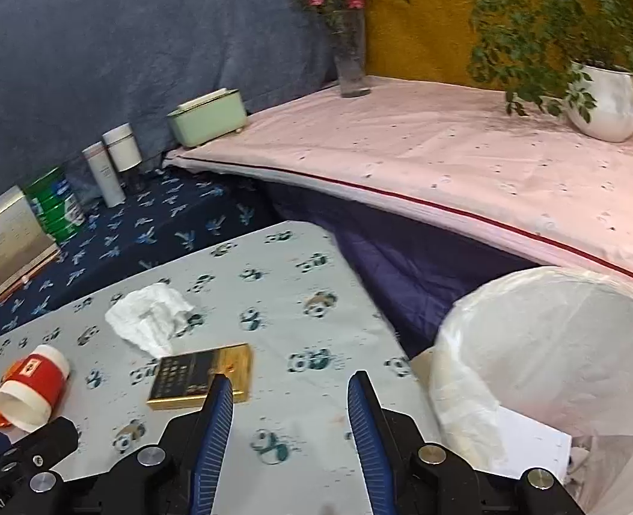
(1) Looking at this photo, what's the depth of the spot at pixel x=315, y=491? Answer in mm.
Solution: 205 millimetres
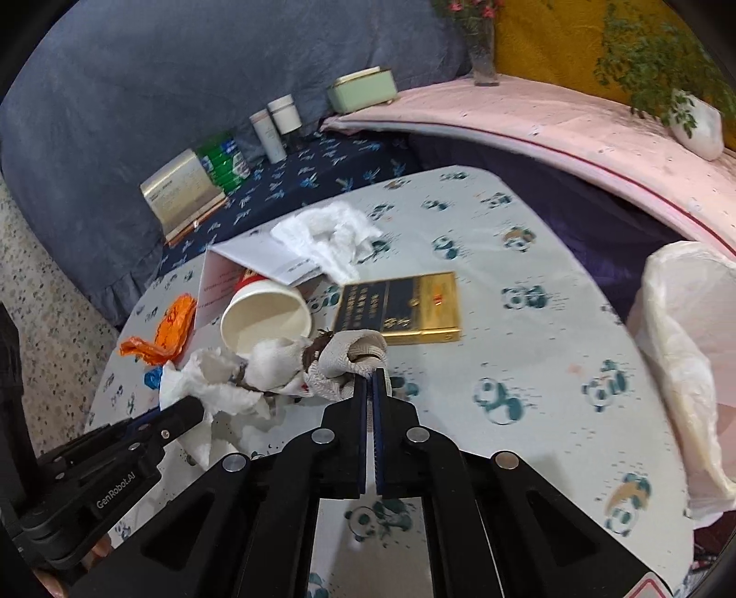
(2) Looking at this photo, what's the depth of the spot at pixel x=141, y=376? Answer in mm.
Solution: 271 millimetres
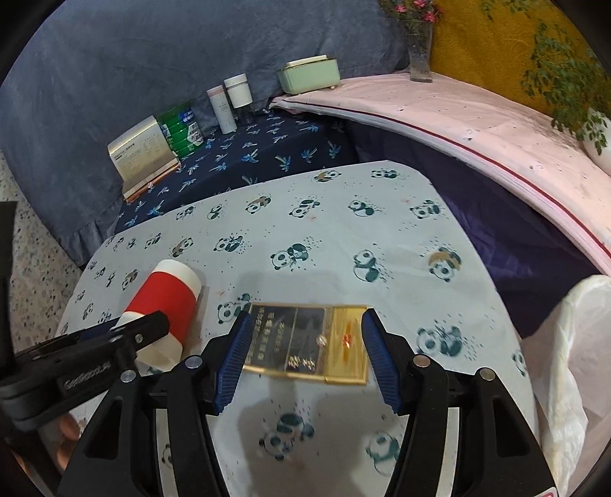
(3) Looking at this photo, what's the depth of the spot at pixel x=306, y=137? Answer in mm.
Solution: 579 millimetres
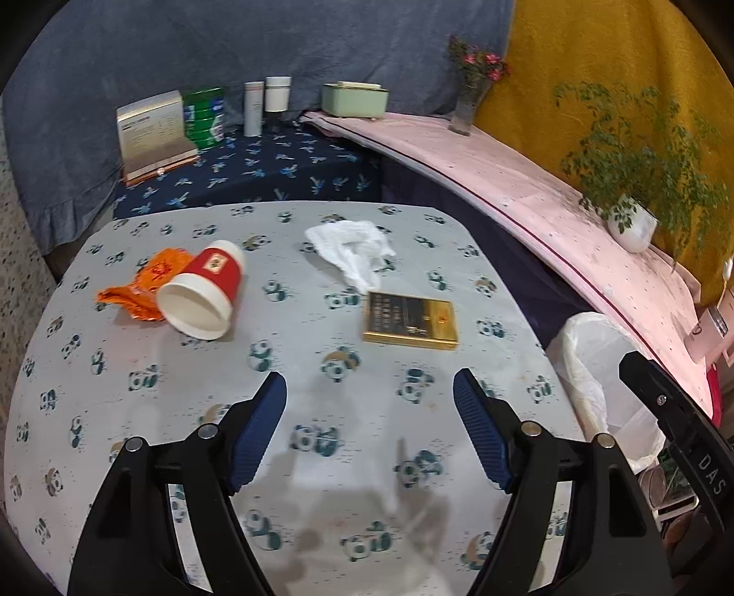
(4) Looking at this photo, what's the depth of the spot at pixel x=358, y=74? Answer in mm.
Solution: 791 millimetres
